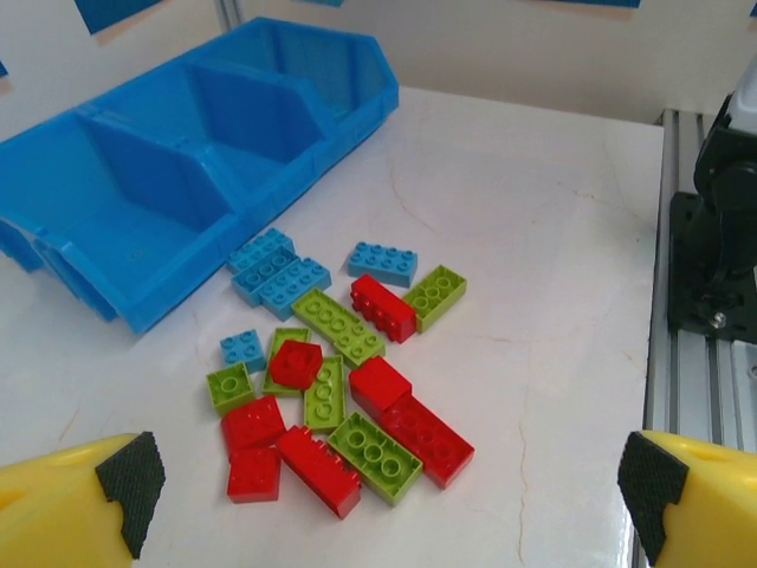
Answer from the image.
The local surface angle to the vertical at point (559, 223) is 90°.
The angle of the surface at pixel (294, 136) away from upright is 1°.
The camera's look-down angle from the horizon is 48°.
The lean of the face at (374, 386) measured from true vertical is 89°.
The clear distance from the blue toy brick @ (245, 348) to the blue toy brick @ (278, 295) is 0.03 m.
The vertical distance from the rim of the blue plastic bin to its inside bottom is 0.11 m.
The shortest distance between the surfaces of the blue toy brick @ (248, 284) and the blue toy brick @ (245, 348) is 0.04 m.
